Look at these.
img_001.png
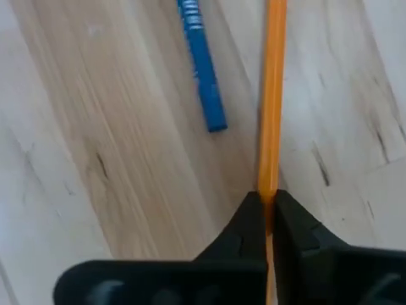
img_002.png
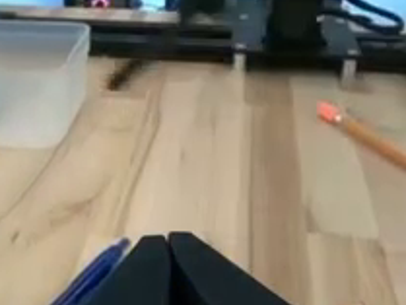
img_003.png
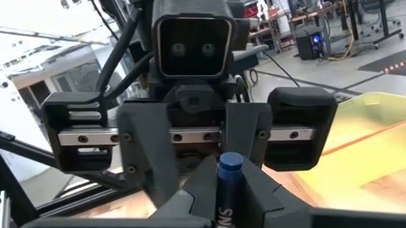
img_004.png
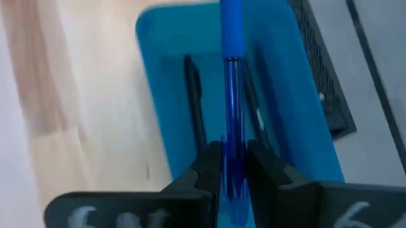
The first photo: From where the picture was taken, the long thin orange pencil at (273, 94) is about 9 centimeters away.
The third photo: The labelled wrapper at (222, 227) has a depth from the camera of 9 centimeters.
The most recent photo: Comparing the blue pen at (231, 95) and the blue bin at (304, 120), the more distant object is the blue bin.
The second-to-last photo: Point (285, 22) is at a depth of 487 centimeters.
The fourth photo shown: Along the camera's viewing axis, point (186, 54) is 20 centimeters out.
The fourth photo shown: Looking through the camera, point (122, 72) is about 19 centimeters away.
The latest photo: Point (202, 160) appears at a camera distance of 8 centimeters.
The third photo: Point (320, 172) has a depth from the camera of 31 centimeters.
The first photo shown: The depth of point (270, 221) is 8 centimeters.
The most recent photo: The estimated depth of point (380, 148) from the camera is 125 centimeters.
